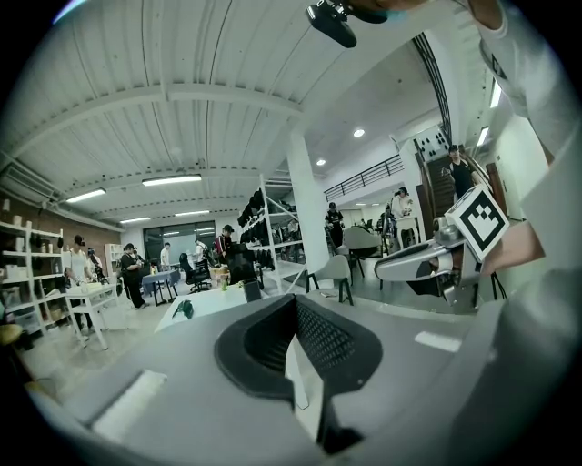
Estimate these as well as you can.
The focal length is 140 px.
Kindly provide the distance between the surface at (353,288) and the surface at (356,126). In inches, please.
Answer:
It comes to 231.3 inches.
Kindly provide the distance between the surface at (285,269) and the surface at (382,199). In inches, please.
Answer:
It comes to 322.4 inches.
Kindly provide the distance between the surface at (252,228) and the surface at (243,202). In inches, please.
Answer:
It comes to 119.8 inches.
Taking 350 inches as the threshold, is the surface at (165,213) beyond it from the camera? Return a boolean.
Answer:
False
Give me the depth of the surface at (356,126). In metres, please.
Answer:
The surface at (356,126) sits about 4.410 metres away.
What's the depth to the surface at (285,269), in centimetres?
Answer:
201.4 centimetres.
